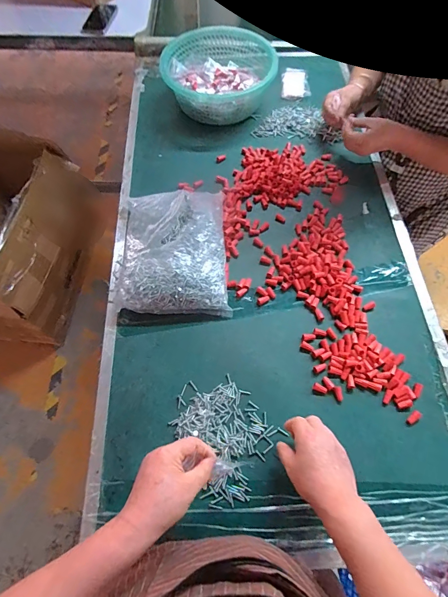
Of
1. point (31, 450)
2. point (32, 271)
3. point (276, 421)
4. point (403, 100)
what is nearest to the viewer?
point (276, 421)

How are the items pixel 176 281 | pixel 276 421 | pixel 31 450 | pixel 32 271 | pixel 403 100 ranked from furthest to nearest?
pixel 31 450, pixel 32 271, pixel 403 100, pixel 176 281, pixel 276 421

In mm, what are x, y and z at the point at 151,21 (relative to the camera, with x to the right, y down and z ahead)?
(-234, -893, 1091)

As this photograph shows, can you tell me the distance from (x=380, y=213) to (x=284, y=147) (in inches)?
11.12

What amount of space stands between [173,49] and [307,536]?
104.6 cm

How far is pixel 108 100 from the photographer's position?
2135 mm

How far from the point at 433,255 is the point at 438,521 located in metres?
1.401

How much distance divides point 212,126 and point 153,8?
0.619 meters

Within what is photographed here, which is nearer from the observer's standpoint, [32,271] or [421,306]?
[421,306]

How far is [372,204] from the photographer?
73.9cm

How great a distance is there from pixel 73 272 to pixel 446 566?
5.216 ft

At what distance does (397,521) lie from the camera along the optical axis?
0.483m

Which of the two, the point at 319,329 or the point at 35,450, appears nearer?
the point at 319,329

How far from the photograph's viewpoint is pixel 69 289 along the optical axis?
1.360 metres

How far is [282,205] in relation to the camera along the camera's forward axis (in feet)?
2.440

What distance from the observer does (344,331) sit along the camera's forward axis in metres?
0.614

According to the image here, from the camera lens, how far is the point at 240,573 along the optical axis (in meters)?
0.315

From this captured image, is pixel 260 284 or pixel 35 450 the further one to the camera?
pixel 35 450

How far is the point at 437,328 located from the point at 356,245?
21.5 cm

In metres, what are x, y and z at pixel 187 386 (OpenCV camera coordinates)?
(-0.061, 0.147, 0.567)

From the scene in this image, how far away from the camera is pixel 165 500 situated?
35.7 cm

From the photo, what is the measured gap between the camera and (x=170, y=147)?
826 millimetres

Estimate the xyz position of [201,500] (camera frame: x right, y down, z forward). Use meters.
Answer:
(-0.032, 0.293, 0.489)
